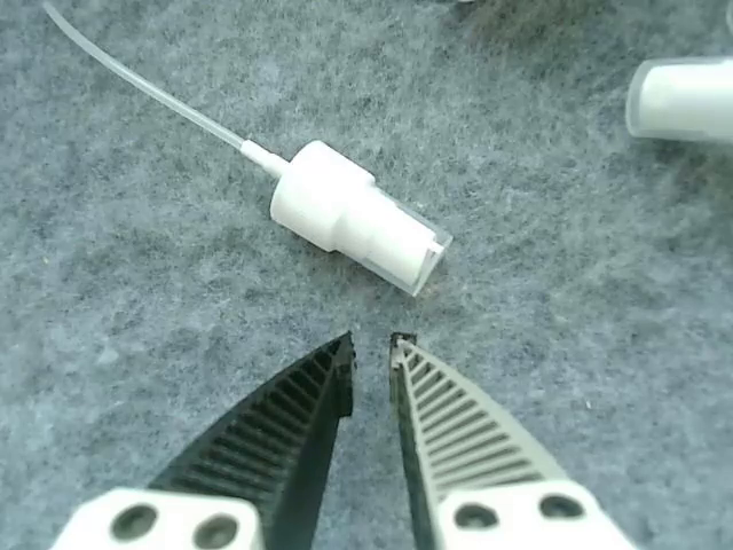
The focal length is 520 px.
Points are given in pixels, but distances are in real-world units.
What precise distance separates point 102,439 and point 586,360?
13.4cm

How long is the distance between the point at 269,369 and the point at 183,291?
0.111 feet

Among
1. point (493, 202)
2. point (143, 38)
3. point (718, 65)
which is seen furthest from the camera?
point (143, 38)

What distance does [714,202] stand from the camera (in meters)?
0.125

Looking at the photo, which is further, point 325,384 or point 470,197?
point 470,197

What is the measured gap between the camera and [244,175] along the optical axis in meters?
0.147

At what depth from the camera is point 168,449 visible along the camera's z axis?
146 mm

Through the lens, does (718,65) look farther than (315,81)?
No

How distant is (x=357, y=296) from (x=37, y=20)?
0.137 metres

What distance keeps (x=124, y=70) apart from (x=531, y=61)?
11.8cm

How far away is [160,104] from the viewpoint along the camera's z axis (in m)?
0.154

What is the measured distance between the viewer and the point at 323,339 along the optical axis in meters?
0.140

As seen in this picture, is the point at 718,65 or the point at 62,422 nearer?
the point at 718,65

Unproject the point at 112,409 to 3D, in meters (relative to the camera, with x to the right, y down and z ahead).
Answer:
(-0.073, 0.039, 0.149)

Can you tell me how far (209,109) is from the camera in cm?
15.1

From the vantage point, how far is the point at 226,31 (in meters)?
0.151

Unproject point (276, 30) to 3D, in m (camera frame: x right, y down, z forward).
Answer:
(-0.026, -0.070, 0.149)

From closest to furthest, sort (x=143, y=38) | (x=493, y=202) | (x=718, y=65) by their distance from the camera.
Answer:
(x=718, y=65), (x=493, y=202), (x=143, y=38)

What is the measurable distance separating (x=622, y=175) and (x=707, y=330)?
1.65 inches

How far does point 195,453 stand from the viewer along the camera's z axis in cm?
8.9

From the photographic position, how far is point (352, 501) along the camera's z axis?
0.136 metres

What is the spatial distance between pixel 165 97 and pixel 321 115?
1.90 inches

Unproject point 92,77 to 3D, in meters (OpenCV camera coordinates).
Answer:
(-0.084, -0.060, 0.158)
